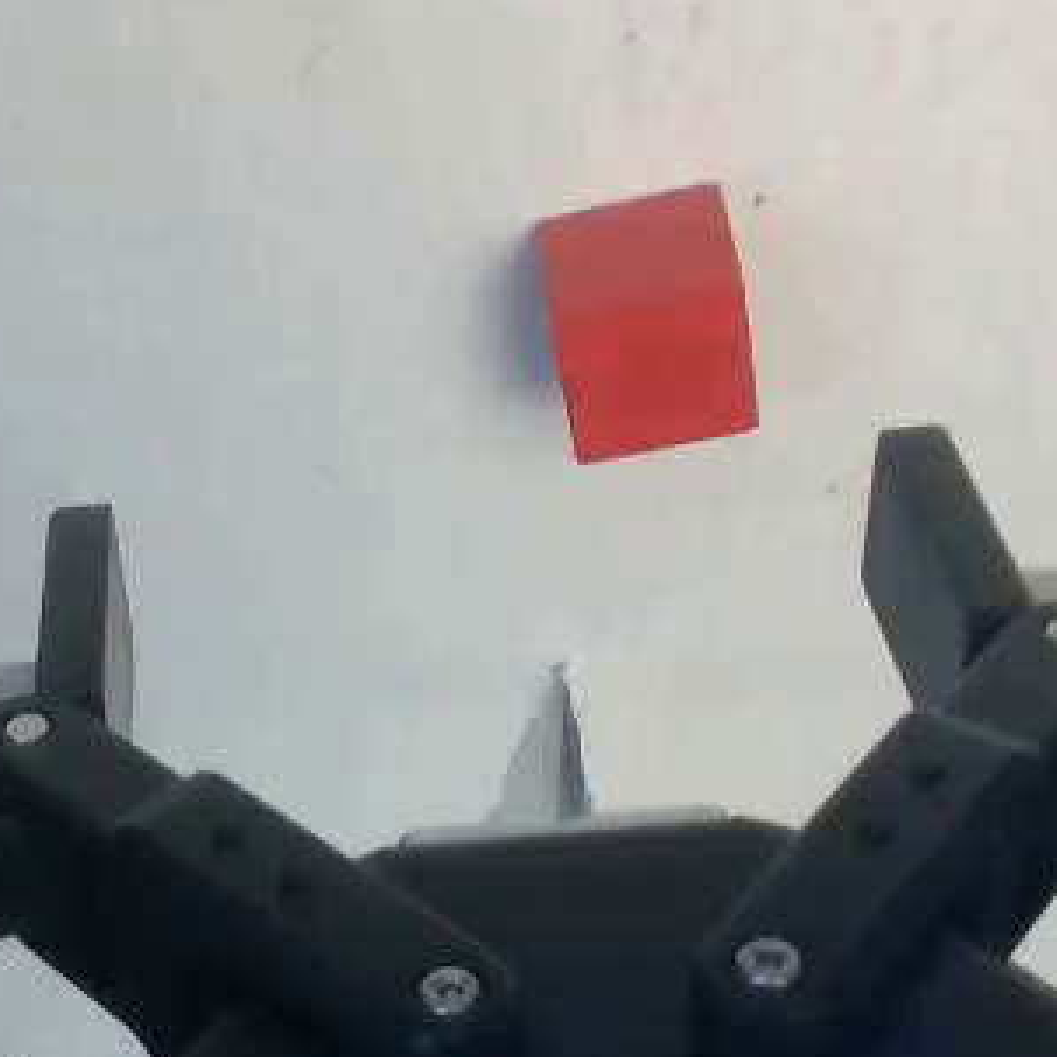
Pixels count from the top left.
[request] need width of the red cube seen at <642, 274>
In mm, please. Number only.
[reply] 48
